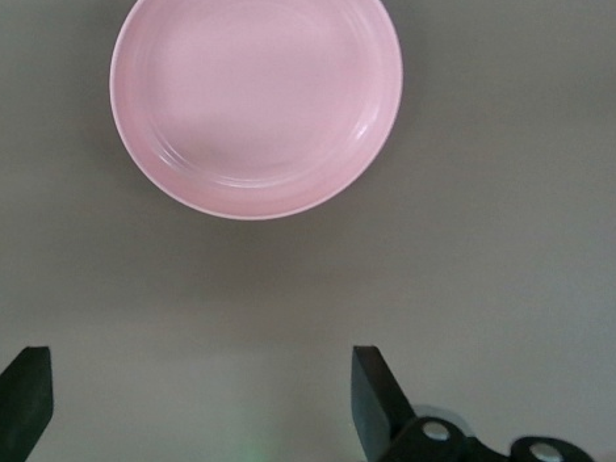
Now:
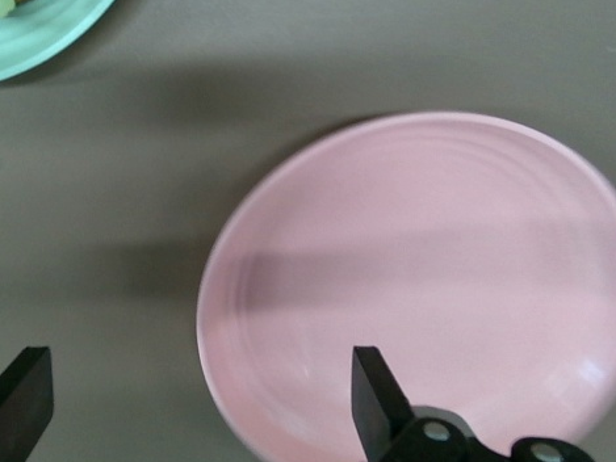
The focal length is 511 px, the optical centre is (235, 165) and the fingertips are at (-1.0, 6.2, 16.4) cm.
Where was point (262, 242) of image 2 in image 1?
[149, 47]
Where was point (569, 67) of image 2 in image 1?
out of view
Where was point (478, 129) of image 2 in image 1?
out of view
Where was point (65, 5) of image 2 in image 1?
out of view
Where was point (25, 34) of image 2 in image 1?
out of view
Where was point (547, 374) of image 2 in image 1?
[353, 123]
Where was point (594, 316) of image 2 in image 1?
[378, 82]
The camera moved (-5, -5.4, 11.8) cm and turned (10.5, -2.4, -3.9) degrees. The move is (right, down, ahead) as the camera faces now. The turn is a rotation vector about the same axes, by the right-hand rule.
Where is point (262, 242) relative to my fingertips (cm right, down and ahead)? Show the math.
Match in image 1: (149, 47)
Lens distortion: small
Without the rotation = (149, 47) rotated by (-10.5, 2.4, 3.9) degrees = (178, 138)
Parallax in y = 138 − 242 = -104 px
Pixels from centre = 138 − 165 = -27 px
Depth = (focal length × move down − pixels from centre × move ahead) / parallax = (511 × (-5.4) − (-27) × 11.8) / (-104) = (-2759.4 − (-318.6)) / (-104) = -2440.8 / (-104) = 23.5 cm
Right of the camera = (x − centre x) × depth / focal length = (262 − 235) × 23.5 / 511 = 1.2 cm
Down from the camera = (y − centre y) × depth / focal length = (242 − 165) × 23.5 / 511 = 3.5 cm
Offset = (right, down, depth) − fingertips = (1.2, 3.5, 23.5) − (-1.0, 6.2, 16.4) = (2.2, -2.7, 7.1) cm
If I closed now, would that point be between the fingertips? no
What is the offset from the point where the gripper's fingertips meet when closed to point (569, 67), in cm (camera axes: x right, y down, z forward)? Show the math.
Match in image 1: out of view, so can't triangulate
Depth ≈ 21.6 cm
Right of the camera ≈ 14.3 cm
Down from the camera ≈ -4.2 cm
Offset = (right, down, depth) − fingertips = (14.3, -4.2, 21.6) − (-1.0, 6.2, 16.4) = (15.3, -10.4, 5.2) cm
If I closed now, would that point be between the fingertips? no
